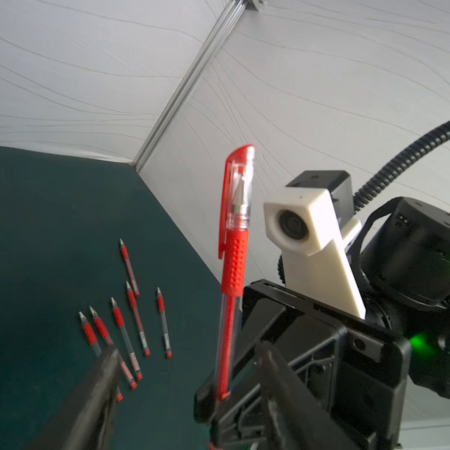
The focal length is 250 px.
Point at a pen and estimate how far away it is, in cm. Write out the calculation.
Pixel: (240, 161)
Edge pixels: (221, 400), (239, 147)
Span in the image = sqrt((239 - 221)**2 + (400 - 147)**2) = 254 px
Physical span ~ 10.9 cm
Depth = focal length * physical span / span in the image = 250 * 10.9 / 254 = 10.7 cm
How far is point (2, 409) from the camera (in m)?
0.27
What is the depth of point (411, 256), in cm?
17.1
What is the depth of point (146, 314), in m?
0.47
